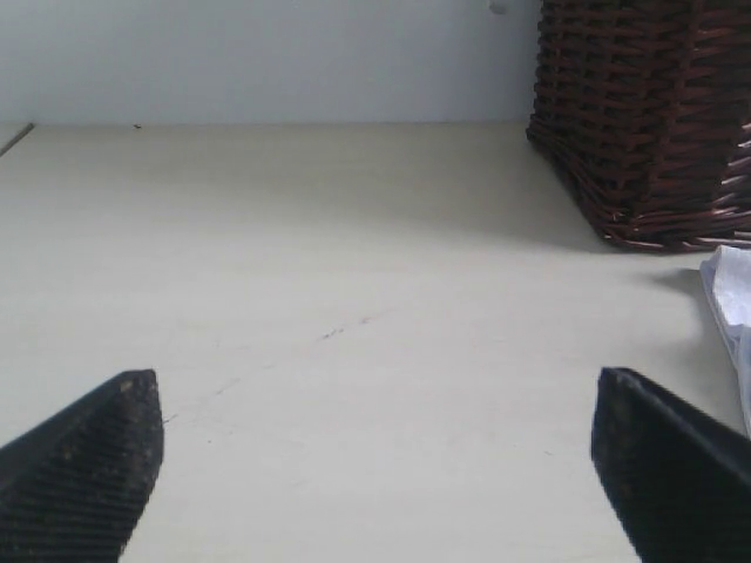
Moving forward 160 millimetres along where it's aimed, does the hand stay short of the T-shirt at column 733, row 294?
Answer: yes
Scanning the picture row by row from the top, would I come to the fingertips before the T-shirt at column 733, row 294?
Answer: no
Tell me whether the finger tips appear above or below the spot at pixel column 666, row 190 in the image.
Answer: below
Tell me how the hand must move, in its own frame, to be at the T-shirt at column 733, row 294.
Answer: right 247 millimetres, then down 95 millimetres, then forward 266 millimetres
